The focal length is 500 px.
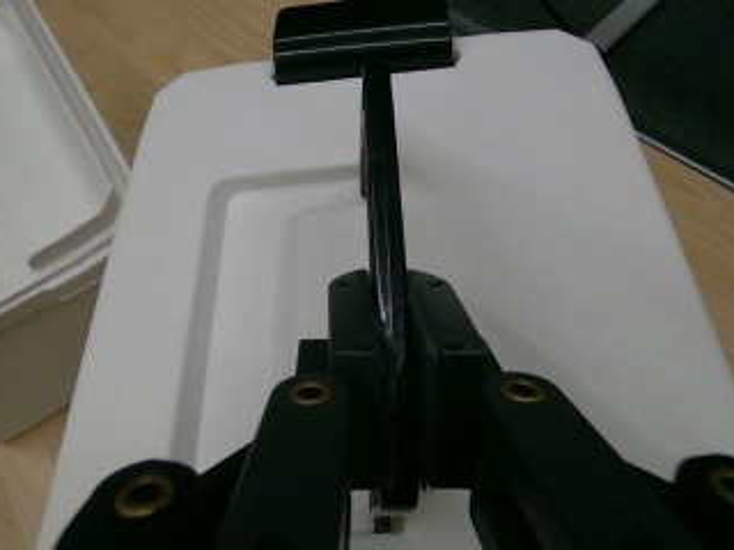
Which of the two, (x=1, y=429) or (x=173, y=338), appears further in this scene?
(x=1, y=429)

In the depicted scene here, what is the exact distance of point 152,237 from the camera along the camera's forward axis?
0.551 ft

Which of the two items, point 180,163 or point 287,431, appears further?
point 180,163

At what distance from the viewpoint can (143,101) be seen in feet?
1.347

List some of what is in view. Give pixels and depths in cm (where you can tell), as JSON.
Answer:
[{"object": "lid", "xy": [569, 230], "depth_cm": 14.9}, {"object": "black latch", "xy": [363, 40]}]

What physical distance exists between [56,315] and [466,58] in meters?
0.212

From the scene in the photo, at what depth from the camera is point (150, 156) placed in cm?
18.4

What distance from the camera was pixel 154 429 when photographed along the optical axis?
0.125 meters

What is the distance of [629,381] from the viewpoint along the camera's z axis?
0.376 feet

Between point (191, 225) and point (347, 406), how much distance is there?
122 millimetres

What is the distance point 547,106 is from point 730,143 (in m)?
1.067

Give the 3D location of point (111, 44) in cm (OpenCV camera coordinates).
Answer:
(-23.3, -21.0, 44.1)

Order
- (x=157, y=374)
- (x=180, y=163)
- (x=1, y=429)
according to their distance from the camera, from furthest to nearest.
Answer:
(x=1, y=429) > (x=180, y=163) > (x=157, y=374)

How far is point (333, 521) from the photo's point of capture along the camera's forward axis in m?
0.050

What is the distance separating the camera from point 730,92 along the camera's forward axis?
41.21 inches

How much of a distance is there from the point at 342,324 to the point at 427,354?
0.015 metres

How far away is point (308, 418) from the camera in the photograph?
0.064 metres

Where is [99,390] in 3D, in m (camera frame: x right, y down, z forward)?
(-0.075, 0.032, 0.136)
